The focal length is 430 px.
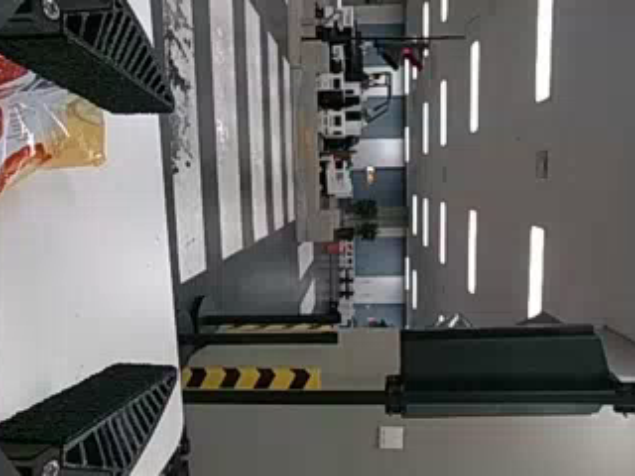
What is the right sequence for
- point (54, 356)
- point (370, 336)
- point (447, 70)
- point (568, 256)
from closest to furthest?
point (54, 356) → point (370, 336) → point (568, 256) → point (447, 70)

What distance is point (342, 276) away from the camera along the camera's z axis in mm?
11130

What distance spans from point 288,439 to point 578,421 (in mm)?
1534

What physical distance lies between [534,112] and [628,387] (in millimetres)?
3322

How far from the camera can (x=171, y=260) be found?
7.747ft

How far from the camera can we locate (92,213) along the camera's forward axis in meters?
0.467

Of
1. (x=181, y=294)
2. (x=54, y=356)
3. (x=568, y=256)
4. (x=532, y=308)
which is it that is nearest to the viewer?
(x=54, y=356)

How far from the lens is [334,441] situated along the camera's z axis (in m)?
2.332

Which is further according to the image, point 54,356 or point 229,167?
point 229,167

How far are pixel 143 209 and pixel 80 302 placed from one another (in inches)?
6.53

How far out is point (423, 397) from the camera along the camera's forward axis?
4.749 ft

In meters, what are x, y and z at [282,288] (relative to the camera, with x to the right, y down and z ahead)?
(-0.436, 0.645, 5.528)

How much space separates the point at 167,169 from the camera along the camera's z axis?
2.315 metres

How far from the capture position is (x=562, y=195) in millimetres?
3477

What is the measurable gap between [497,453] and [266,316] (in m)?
1.503

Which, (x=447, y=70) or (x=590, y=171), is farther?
(x=447, y=70)

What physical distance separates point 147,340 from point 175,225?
1938 mm

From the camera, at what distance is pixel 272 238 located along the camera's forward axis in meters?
4.917

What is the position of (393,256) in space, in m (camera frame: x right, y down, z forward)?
(1.944, 0.479, 10.876)

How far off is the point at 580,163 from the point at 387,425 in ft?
7.973

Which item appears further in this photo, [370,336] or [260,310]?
[260,310]

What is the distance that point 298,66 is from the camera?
6.390 meters

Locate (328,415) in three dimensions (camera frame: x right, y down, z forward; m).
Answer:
(0.061, 0.963, 2.333)
